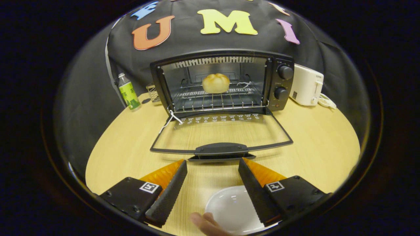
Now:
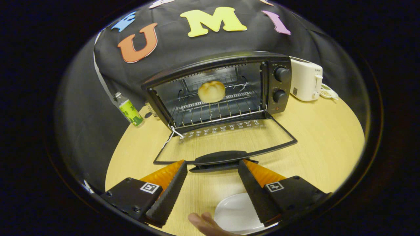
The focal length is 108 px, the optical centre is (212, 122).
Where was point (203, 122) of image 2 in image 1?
[204, 109]
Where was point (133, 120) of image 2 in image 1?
[130, 102]
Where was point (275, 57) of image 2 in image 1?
[280, 56]
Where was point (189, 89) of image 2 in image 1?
[191, 81]
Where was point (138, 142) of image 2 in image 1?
[130, 125]
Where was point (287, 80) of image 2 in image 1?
[289, 78]
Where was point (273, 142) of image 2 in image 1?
[271, 139]
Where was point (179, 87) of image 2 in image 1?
[183, 76]
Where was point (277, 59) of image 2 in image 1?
[282, 58]
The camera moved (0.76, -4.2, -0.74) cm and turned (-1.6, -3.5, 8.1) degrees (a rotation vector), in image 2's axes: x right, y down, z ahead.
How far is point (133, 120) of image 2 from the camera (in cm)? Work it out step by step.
In image 1: (130, 102)
Lens distortion: too large to triangulate
Depth ≈ 38.6 cm
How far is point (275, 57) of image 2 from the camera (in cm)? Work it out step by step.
In image 1: (280, 56)
Lens distortion: too large to triangulate
Depth ≈ 14.6 cm
